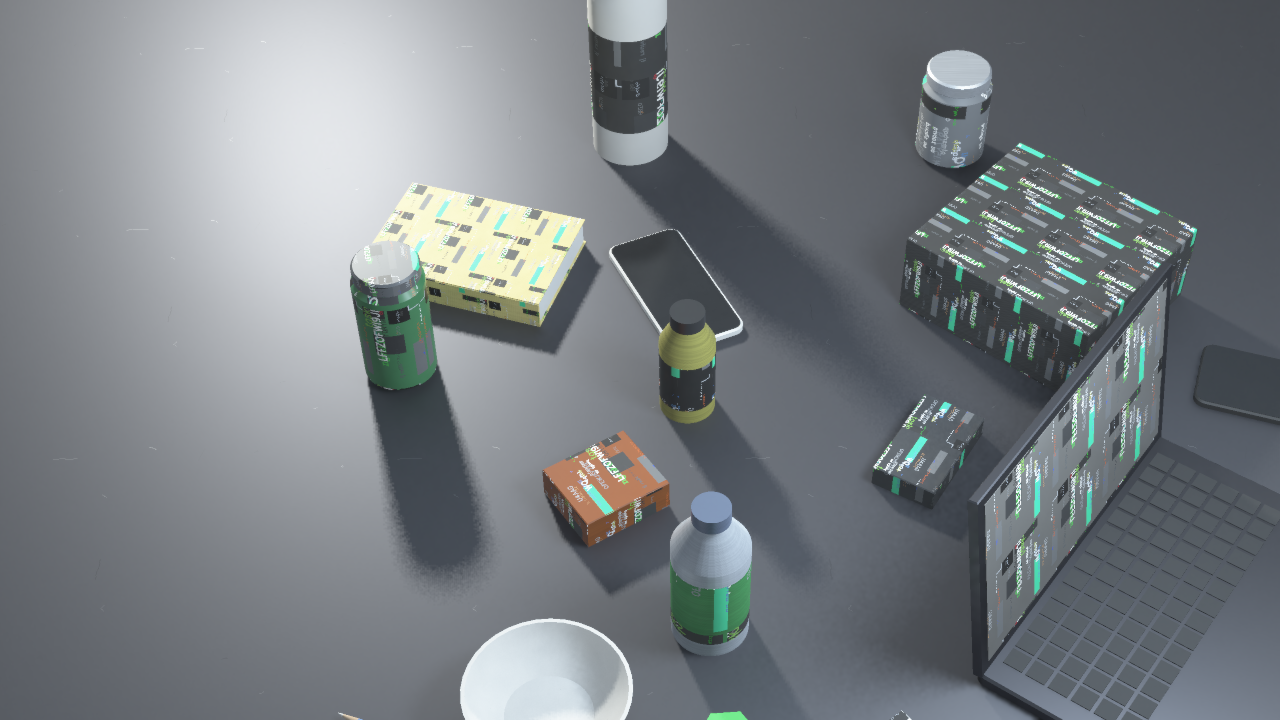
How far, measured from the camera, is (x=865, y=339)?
1.628 meters

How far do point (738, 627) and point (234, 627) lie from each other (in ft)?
1.303

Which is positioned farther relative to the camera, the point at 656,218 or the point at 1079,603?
the point at 656,218

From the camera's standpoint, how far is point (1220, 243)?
1709mm

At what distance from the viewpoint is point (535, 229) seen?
5.571ft

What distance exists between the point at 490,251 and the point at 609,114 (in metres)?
0.199

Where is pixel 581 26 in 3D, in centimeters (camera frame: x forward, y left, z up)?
(197.5, 6.4, 36.7)

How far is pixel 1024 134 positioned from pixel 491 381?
0.624m

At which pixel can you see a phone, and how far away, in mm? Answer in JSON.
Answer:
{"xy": [671, 279], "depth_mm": 1676}

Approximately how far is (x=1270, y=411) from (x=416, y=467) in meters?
0.734

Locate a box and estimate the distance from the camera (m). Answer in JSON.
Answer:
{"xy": [1039, 262], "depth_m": 1.575}

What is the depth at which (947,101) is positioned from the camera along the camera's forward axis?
1.733m

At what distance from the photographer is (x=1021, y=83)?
1.889m

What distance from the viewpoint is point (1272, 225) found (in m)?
1.726

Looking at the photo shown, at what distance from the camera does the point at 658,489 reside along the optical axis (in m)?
1.471

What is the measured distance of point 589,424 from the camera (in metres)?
1.561

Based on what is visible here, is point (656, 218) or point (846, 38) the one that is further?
point (846, 38)

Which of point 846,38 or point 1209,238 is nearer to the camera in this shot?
point 1209,238

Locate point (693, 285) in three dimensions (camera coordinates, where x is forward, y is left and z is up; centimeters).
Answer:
(167.0, -5.0, 6.9)
